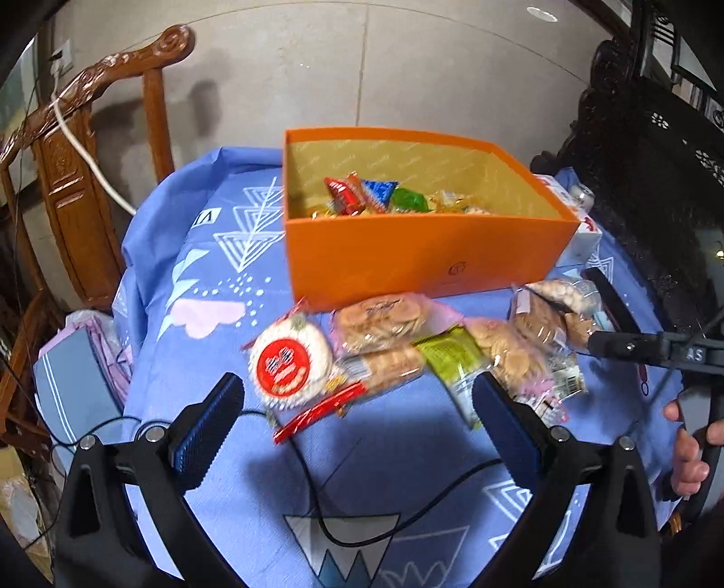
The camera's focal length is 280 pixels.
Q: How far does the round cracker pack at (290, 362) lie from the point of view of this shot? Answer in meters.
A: 0.215 meters.
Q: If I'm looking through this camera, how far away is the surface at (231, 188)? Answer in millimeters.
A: 420 millimeters.
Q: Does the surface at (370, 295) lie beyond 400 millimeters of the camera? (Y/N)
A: N.
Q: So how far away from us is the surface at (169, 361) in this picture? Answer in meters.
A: 0.229 meters.
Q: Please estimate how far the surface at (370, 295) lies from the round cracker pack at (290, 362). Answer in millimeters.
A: 104 millimeters.
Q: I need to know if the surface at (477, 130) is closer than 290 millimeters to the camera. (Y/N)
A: N.
